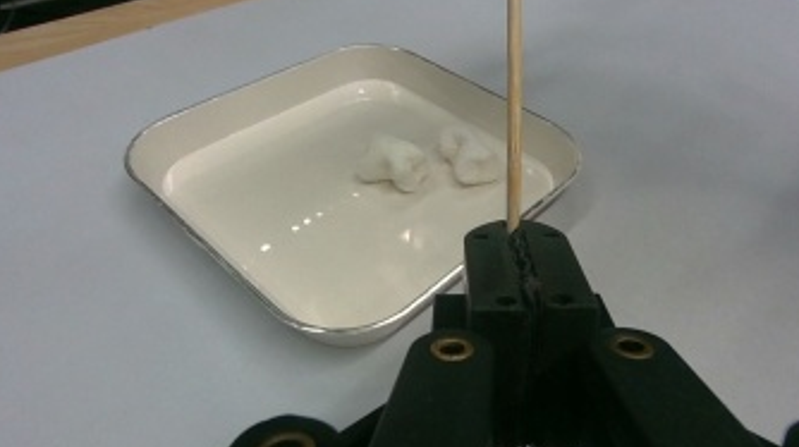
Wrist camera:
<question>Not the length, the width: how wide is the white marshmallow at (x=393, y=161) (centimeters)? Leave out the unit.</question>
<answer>2.8</answer>
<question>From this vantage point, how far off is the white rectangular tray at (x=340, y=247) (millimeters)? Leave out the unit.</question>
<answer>203</answer>
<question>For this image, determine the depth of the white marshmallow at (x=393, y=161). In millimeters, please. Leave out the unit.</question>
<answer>229</answer>
